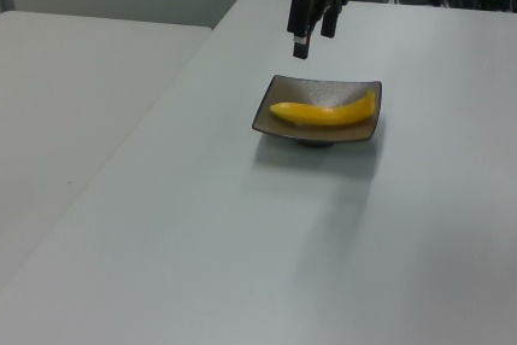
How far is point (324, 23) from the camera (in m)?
1.136
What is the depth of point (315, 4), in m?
1.041
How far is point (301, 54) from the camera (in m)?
1.070
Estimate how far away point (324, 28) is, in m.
1.141
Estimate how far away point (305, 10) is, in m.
1.014
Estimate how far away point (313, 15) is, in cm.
104.5
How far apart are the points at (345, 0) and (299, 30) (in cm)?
13.7
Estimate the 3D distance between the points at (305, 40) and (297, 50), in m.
0.020
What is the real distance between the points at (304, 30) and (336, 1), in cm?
9.5
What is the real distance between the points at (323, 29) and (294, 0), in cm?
14.0
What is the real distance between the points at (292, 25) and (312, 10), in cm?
4.7
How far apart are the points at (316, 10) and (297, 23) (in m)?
0.034
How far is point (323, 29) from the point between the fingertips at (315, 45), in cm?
4.4
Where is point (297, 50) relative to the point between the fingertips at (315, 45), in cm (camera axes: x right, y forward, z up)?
-3.3, -4.3, -1.6
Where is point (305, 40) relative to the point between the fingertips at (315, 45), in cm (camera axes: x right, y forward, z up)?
-2.2, -5.5, -0.4
